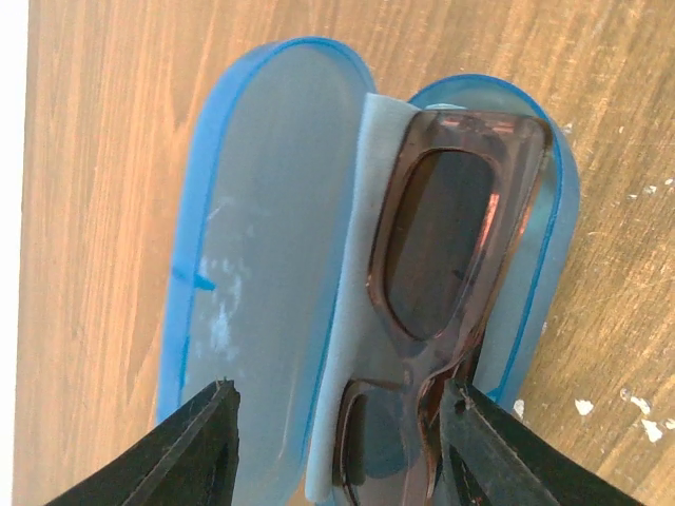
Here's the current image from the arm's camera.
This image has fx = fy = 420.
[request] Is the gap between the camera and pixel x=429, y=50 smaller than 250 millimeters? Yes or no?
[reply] Yes
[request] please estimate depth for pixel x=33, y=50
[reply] 329 millimeters
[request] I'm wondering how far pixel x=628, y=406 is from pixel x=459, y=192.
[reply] 75 millimeters
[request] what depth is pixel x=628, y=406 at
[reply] 111 millimeters
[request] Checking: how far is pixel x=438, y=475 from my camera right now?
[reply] 109 millimeters
